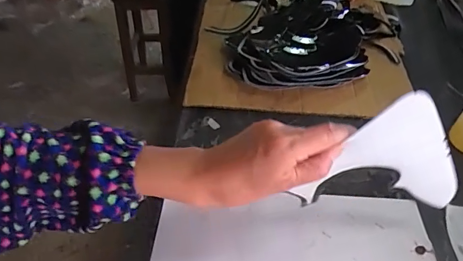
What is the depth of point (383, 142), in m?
0.358
